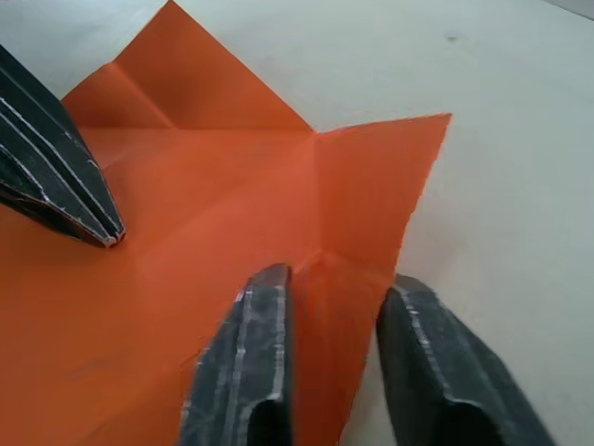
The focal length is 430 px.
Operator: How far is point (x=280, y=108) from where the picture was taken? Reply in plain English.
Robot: The distance from the camera to point (x=280, y=108) is 15.0 cm.
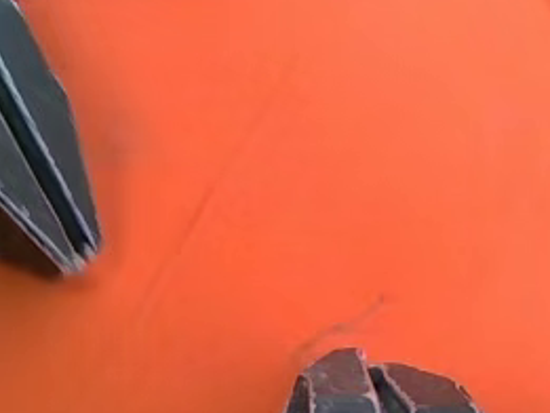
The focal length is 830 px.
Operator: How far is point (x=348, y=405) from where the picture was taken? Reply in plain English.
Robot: The distance from the camera to point (x=348, y=405) is 7.5 cm.
